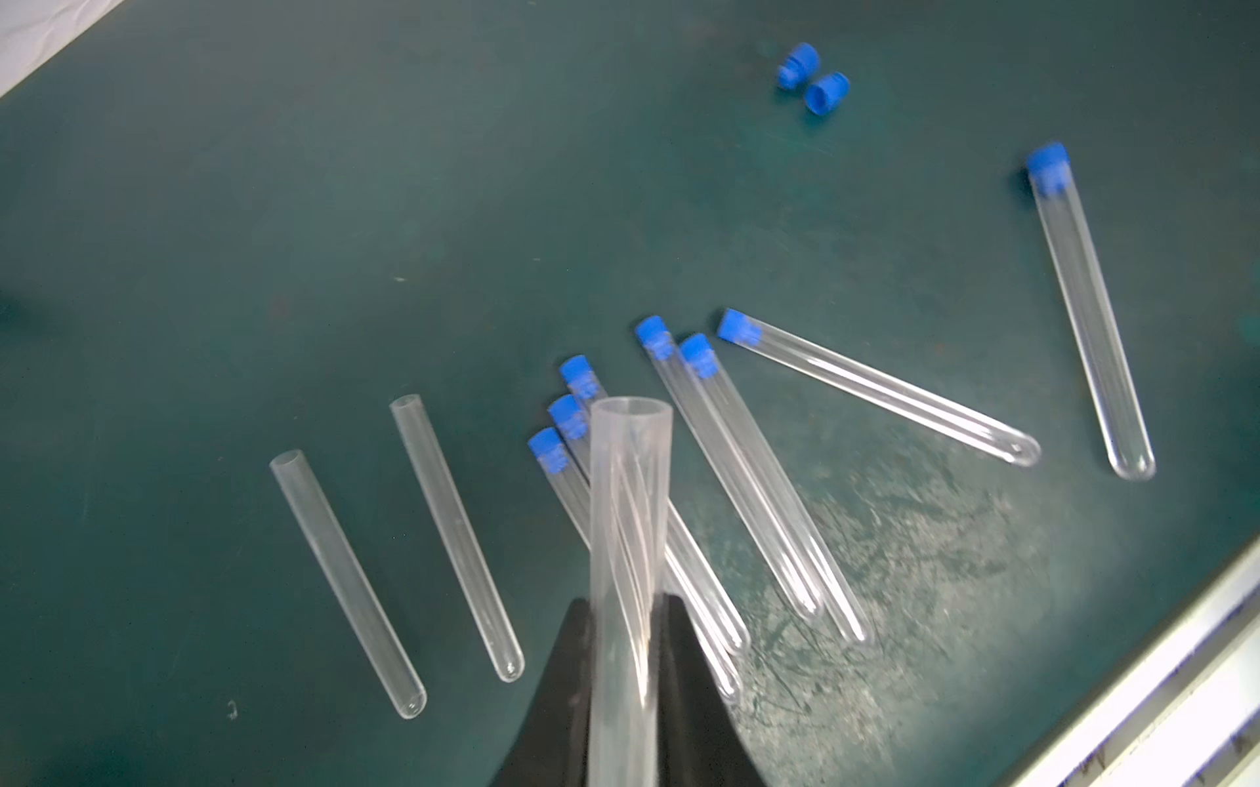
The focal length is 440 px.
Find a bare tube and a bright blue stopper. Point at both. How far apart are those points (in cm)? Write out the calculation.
Bare tube: at (291, 468), depth ≈ 24.9 cm
Bright blue stopper: at (697, 351), depth ≈ 22.9 cm
Gap across the image ≈ 23.5 cm
Depth gap = 24.9 - 22.9 = 2.0 cm
Straight-line distance = √(gap across the image² + depth gap²) = √(23.5² + 2.0²) = 23.6 cm
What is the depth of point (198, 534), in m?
0.248
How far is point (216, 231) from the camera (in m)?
0.282
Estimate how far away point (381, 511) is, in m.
0.239
